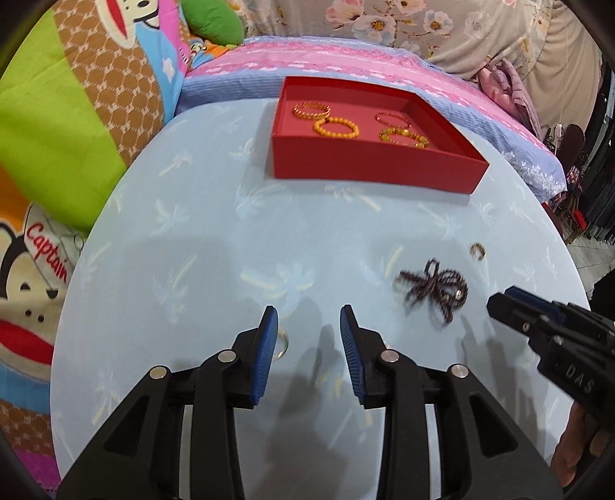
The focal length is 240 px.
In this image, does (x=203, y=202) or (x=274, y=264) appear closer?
(x=274, y=264)

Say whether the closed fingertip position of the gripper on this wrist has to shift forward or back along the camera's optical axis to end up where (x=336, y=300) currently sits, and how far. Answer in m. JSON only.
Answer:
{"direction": "forward", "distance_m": 0.026}

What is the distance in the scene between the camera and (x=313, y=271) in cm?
16.8

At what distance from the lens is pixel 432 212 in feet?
0.69

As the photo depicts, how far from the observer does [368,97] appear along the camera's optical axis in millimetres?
348

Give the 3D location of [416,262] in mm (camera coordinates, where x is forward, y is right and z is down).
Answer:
(177, 88, 11)

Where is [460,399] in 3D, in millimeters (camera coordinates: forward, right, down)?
(50, 46, 46)

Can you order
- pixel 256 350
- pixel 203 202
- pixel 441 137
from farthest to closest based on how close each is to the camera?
1. pixel 441 137
2. pixel 203 202
3. pixel 256 350

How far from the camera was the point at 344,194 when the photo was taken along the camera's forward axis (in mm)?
215

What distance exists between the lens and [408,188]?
0.750 feet

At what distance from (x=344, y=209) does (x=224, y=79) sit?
399 millimetres

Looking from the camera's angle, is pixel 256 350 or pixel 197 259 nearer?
pixel 256 350

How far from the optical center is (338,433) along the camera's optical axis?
106 millimetres

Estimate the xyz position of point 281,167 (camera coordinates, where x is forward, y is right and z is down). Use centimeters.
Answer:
(21.0, -2.5, -7.6)

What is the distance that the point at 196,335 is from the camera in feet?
0.44

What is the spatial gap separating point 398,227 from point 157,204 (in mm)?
231

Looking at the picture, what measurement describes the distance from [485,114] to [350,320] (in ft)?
2.34

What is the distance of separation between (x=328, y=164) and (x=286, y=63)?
0.43 metres

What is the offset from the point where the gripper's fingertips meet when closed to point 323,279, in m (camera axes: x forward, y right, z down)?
(0.034, 0.011, -0.014)

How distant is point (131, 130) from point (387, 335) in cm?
38.4

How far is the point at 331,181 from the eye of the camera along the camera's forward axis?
22.4cm

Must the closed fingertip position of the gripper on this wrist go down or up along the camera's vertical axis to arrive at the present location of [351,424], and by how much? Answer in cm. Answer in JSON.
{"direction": "down", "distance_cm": 6.8}

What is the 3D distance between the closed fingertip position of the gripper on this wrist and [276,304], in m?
0.03

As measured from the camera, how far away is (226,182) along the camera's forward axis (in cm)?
21.8

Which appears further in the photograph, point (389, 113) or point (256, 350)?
point (389, 113)

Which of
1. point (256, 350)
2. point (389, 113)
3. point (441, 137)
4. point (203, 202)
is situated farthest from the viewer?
point (389, 113)

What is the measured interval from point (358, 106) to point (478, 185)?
0.24m
